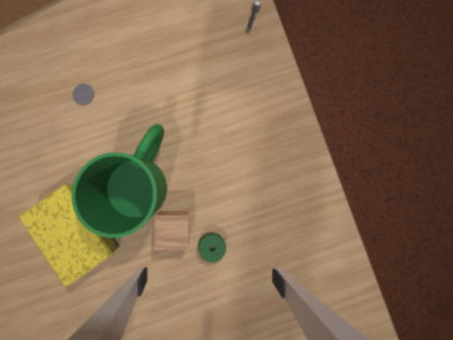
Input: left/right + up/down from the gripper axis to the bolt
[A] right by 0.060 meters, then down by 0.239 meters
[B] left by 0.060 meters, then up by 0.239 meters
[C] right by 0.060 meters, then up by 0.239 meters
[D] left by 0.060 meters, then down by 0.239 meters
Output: C
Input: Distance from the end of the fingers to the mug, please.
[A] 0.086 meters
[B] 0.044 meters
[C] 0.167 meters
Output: C
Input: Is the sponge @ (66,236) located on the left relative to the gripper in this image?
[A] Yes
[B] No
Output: A
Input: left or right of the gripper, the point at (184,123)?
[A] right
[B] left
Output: B
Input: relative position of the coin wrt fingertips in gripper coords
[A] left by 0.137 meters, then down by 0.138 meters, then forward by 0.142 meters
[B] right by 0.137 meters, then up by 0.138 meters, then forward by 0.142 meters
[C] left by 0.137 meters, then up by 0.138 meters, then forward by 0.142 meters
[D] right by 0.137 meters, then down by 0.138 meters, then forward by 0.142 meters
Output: C
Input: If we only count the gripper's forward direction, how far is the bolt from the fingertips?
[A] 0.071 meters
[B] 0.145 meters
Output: B
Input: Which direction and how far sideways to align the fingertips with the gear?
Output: Right by 0.009 meters.
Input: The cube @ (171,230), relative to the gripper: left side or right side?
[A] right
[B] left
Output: B
